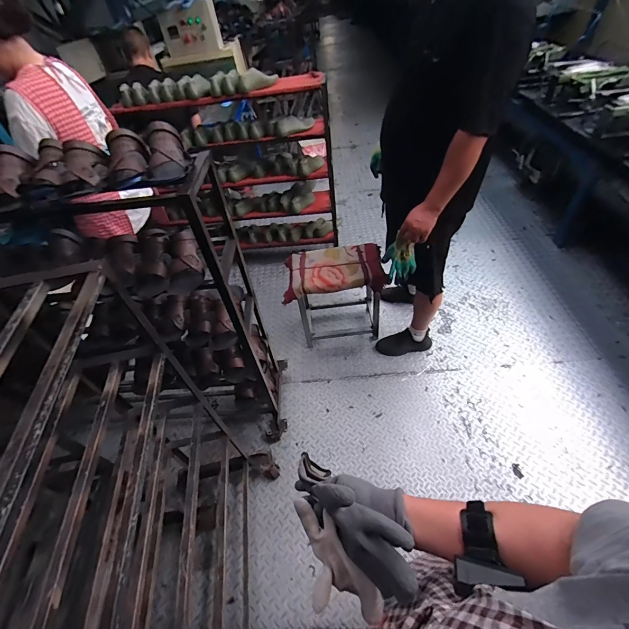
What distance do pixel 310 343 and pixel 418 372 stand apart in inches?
23.29

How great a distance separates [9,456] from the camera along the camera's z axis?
37.8 cm

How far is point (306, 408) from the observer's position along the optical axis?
63.75 inches

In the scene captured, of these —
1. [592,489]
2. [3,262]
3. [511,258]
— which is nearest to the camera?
[3,262]

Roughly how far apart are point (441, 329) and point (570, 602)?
177.1 cm

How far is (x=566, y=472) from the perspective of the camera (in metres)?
1.375

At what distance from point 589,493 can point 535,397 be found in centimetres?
41.8

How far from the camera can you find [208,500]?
4.277 feet

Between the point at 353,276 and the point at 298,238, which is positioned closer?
the point at 353,276

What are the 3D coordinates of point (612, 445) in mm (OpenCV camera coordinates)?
(1279, 562, 1443)

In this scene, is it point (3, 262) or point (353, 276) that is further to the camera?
point (353, 276)

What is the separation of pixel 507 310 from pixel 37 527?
2206mm

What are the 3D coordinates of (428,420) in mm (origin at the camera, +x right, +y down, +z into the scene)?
(527, 488, 1547)

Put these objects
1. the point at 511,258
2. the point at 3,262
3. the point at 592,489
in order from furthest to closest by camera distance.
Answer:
the point at 511,258 > the point at 592,489 > the point at 3,262

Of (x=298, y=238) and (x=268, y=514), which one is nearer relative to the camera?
(x=268, y=514)

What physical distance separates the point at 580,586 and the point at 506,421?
152.1 centimetres

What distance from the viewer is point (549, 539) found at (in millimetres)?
361

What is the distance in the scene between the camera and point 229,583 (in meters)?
1.181

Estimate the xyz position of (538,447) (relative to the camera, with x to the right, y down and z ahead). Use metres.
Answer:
(0.963, 0.571, 1.443)

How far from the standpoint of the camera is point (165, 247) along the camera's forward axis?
3.156ft

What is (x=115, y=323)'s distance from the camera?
1167 millimetres

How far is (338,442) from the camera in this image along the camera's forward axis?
1.513 m

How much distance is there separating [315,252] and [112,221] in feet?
2.965
